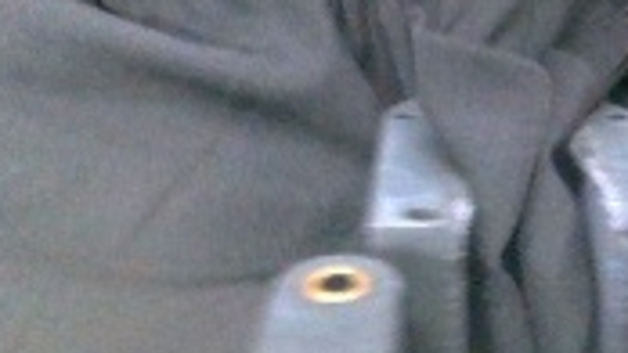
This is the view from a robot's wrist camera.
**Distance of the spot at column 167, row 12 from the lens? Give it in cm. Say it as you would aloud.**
twelve centimetres

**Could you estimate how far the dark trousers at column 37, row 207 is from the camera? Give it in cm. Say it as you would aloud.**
eleven centimetres

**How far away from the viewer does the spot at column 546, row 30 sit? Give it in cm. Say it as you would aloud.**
nine centimetres

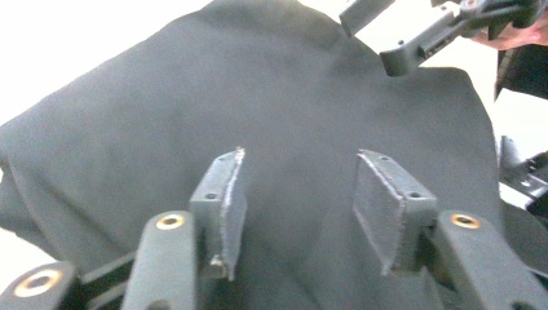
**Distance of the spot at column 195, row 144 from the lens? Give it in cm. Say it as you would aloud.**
twenty-one centimetres

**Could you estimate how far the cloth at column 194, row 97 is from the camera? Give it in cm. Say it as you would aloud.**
twenty-two centimetres

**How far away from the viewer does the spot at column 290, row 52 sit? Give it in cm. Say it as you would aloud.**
twenty-eight centimetres

